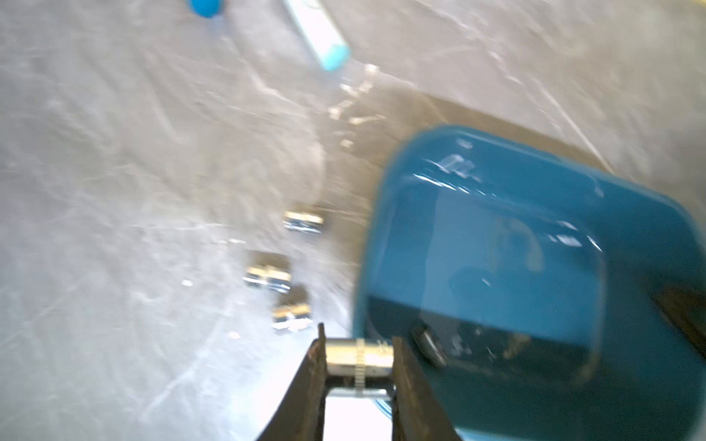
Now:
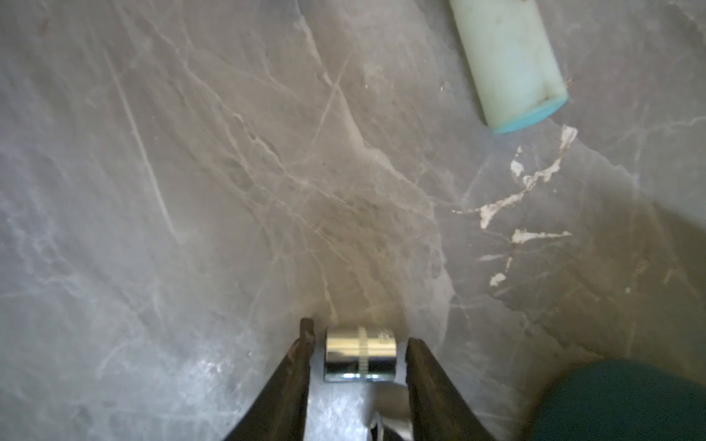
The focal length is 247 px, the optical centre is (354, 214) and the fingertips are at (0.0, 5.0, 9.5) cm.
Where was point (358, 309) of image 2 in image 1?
[274, 165]
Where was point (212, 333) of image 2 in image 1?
[200, 185]
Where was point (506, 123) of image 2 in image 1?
[325, 64]
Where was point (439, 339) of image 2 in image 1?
[319, 176]
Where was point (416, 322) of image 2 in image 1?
[306, 169]
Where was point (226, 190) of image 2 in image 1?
[199, 116]
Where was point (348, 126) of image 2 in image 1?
[254, 79]
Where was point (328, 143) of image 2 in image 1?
[246, 88]
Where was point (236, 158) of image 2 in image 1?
[201, 101]
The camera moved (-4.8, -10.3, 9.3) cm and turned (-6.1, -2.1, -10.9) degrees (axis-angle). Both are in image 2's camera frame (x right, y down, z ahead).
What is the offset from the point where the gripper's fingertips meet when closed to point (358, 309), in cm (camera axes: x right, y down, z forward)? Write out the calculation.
Same point in image 1: (274, 165)
Lens distortion: small, but non-square pixels can throw off triangulation
Depth ≈ 10.0 cm
Right of the camera ≈ 0.2 cm
Down from the camera ≈ 3.6 cm
From the fingertips = (right, down, depth) − fingertips = (0.2, 3.6, 10.0) − (0.0, 5.0, 9.5) = (0.2, -1.4, 0.5) cm
Is that point where the fingertips would close? maybe
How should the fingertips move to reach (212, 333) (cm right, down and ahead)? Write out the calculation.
Same point in image 1: (200, 185)
Lens distortion: small
Without the rotation = (200, 185) rotated by (6.1, 2.1, 10.9) degrees = (219, 131)
Disparity in y = 131 − 333 = -202 px
Pixels from centre = 131 − 214 = -83 px
Depth = (focal length × move down − pixels from centre × move ahead) ÷ disparity = (247 × (-10.3) − (-83) × 9.3) ÷ (-202) = (-2544.1 − (-771.9)) ÷ (-202) = -1772.2 ÷ (-202) = 8.8 cm
Right of the camera ≈ -5.0 cm
Down from the camera ≈ 4.0 cm
From the fingertips = (right, down, depth) − fingertips = (-5.0, 4.0, 8.8) − (0.0, 5.0, 9.5) = (-5.0, -1.0, -0.7) cm
Is that point where the fingertips would close? no
